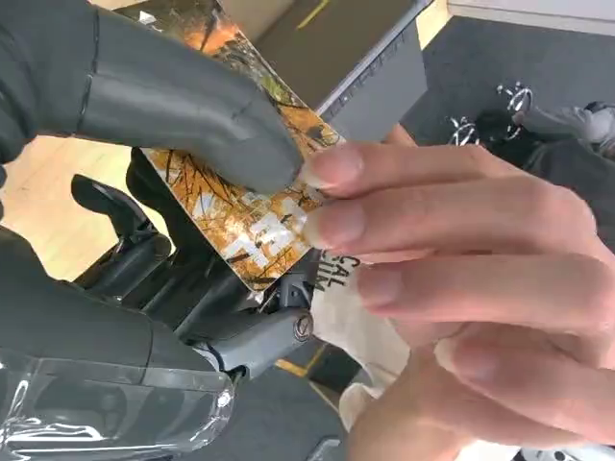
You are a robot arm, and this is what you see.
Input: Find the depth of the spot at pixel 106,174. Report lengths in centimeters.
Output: 39.0 cm
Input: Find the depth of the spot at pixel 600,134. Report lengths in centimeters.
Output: 218.0 cm
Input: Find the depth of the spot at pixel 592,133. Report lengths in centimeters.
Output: 217.2 cm
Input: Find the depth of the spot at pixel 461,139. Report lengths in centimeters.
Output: 245.3 cm
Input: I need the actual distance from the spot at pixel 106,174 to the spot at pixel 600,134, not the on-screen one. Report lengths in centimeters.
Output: 249.0 cm
